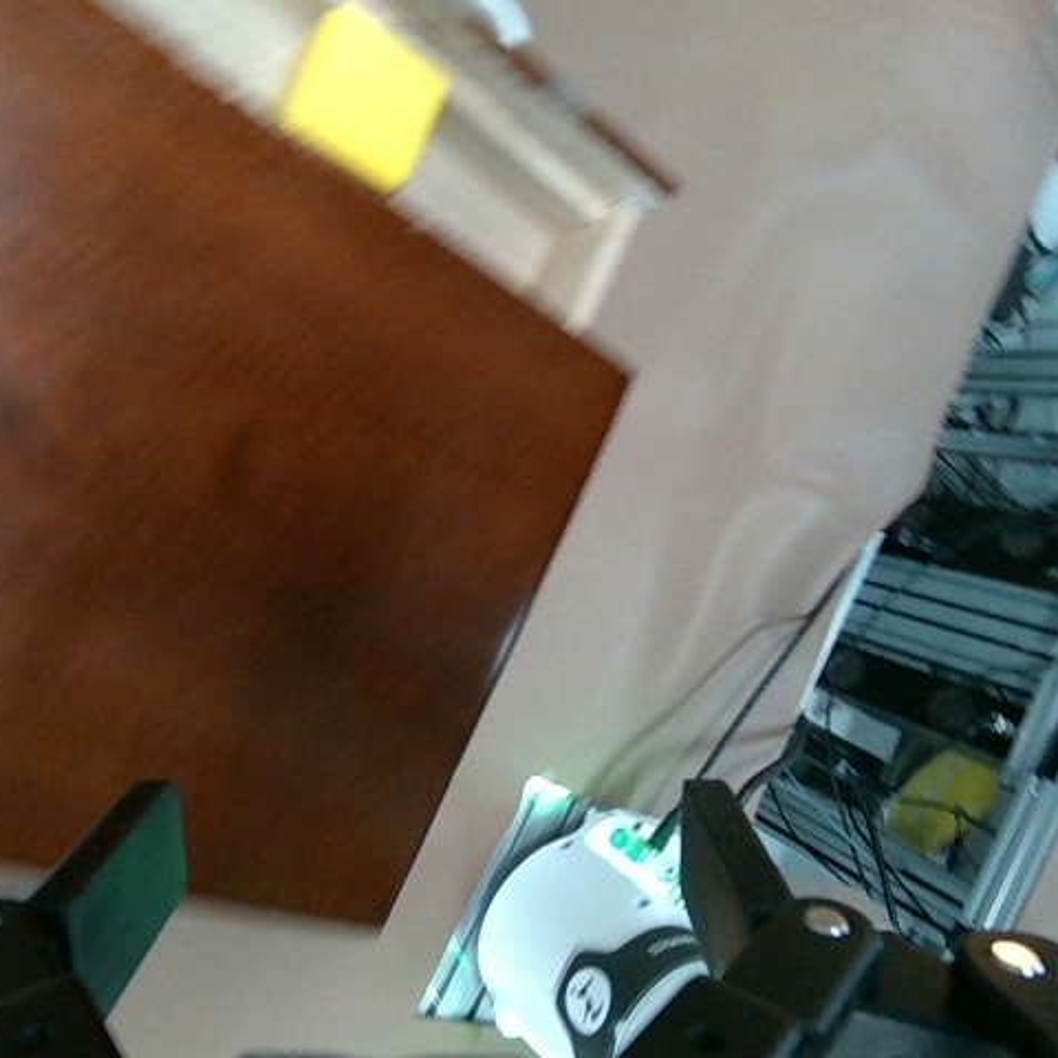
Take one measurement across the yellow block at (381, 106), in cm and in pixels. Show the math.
Real size ≈ 5.6 cm
Edge pixels: (301, 57), (429, 136)
Apparent size = √((429 - 301)² + (136 - 57)²) = 150 px
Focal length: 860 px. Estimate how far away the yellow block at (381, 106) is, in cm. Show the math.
Depth = focal length · real size / apparent size = 860 · 5.6 / 150 = 32.1 cm
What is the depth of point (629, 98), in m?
0.581
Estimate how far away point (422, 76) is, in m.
0.334
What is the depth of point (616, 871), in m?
0.594
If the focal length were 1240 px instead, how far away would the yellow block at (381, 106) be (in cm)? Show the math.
Depth = focal length · real size / apparent size = 1240 · 5.6 / 150 = 46.3 cm
